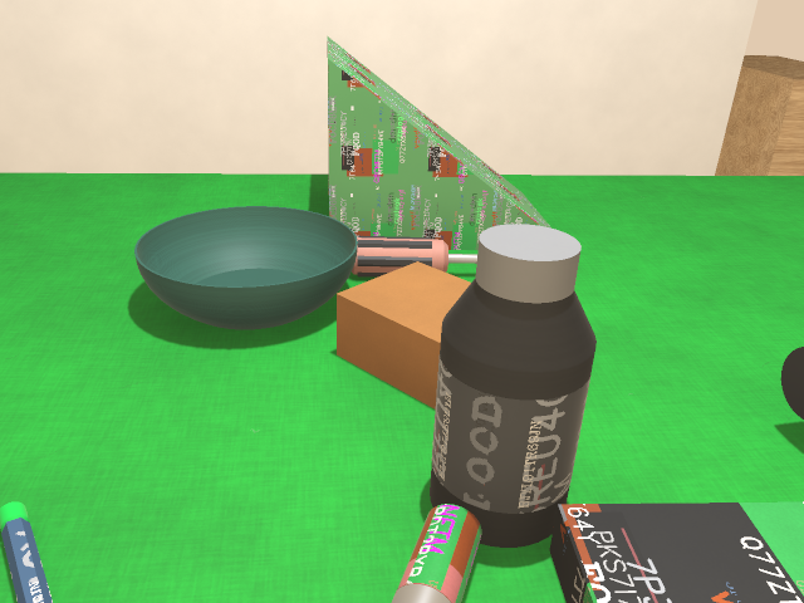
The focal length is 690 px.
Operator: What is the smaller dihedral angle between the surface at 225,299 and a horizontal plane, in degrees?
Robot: about 79 deg
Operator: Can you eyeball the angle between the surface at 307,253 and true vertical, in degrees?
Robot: about 41 deg
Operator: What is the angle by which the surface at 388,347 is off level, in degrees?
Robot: about 90 deg
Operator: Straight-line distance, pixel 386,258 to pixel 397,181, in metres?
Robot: about 0.060 meters
